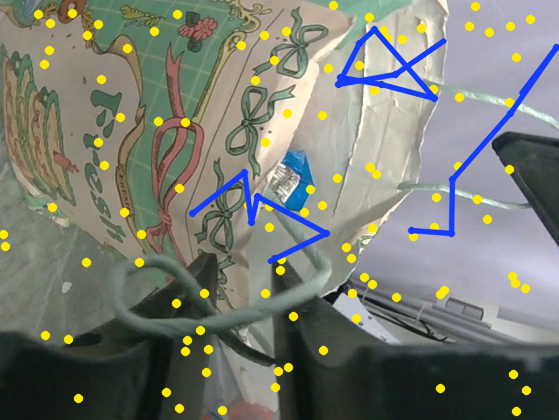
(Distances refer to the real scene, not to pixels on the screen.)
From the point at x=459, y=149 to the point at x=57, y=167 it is 0.544 metres.
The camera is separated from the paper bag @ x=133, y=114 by 0.177 metres.
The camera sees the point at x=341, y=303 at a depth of 0.477 metres.
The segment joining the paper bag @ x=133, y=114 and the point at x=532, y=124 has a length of 0.531 metres.
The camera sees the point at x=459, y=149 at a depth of 0.609 metres.
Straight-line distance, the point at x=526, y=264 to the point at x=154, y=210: 0.667 metres.
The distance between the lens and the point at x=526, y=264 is 0.670 metres.
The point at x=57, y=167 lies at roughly 0.224 metres from the camera.
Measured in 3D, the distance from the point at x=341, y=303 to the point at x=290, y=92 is 0.369 metres.
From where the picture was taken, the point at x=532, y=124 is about 0.540 metres away.
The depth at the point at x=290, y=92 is 0.144 metres.
